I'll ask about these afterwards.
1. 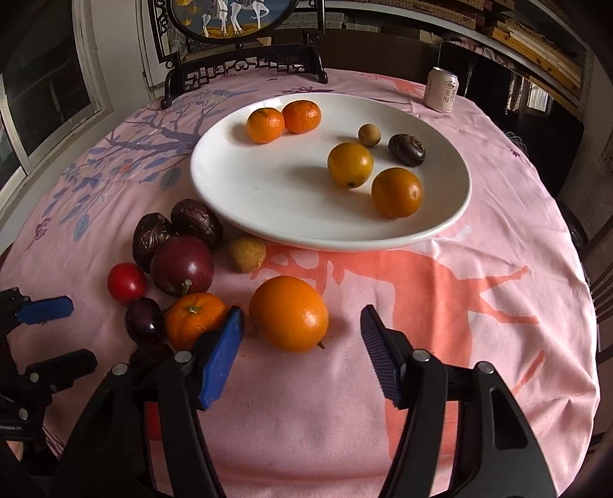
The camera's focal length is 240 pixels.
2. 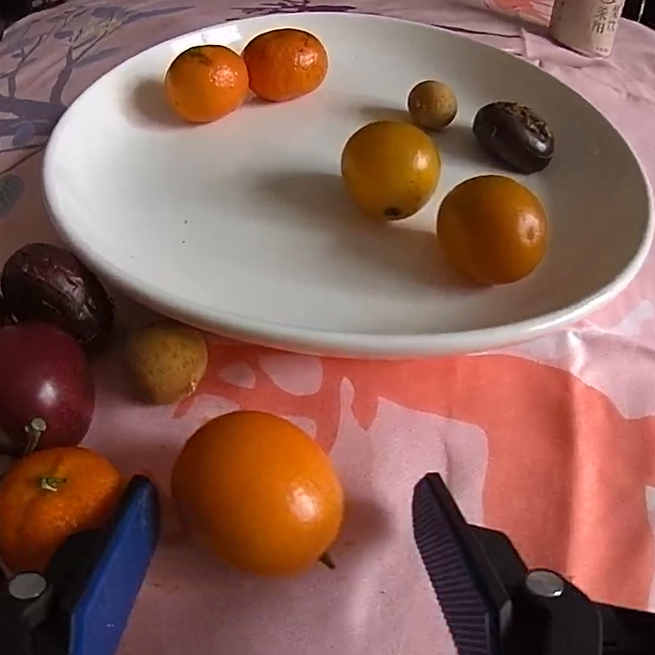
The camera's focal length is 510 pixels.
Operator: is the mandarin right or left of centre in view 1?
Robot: left
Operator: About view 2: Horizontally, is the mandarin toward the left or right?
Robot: left
